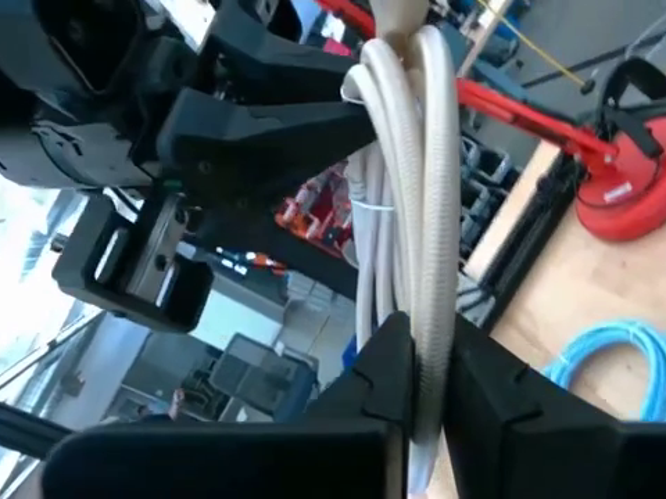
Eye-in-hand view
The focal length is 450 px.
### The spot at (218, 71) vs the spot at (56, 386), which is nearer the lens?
the spot at (218, 71)

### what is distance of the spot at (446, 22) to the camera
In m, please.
2.05 metres

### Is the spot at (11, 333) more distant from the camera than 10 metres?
no

